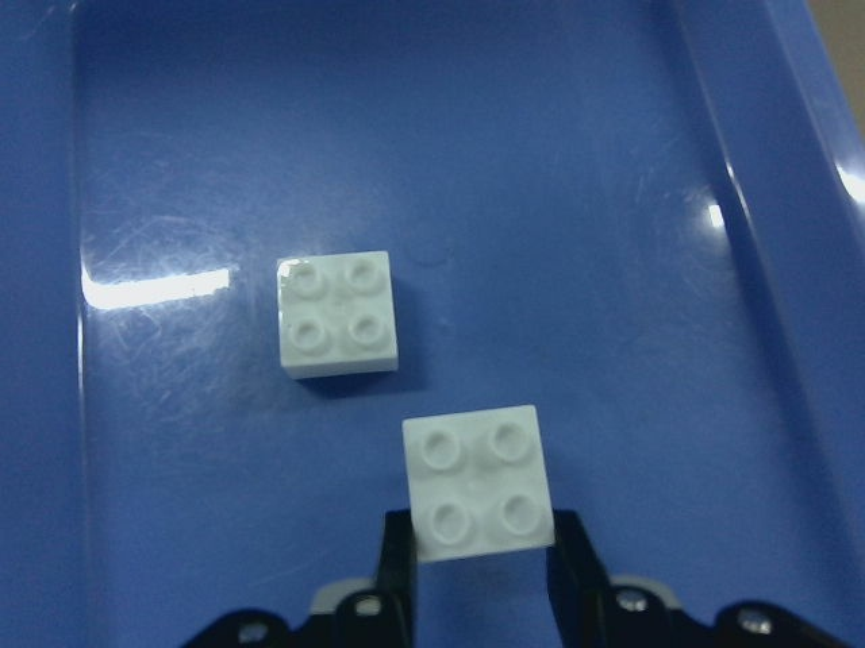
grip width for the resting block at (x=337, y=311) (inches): 1.2
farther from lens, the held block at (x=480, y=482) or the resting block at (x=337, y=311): resting block
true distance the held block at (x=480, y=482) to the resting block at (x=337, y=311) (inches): 2.4
